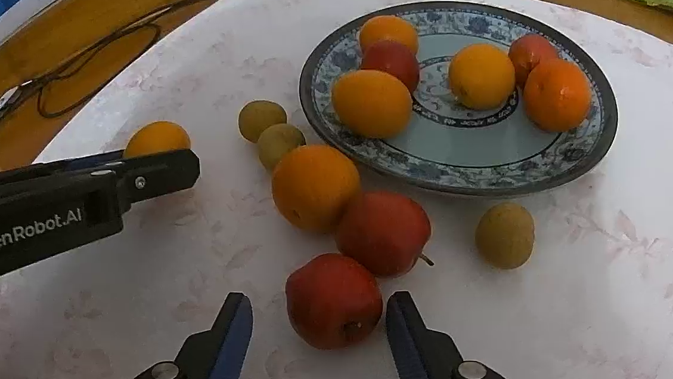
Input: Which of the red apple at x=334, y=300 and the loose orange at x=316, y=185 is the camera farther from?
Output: The loose orange.
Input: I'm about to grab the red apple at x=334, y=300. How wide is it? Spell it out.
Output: Three centimetres.
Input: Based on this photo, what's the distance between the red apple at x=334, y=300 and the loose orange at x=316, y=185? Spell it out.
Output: Four centimetres.
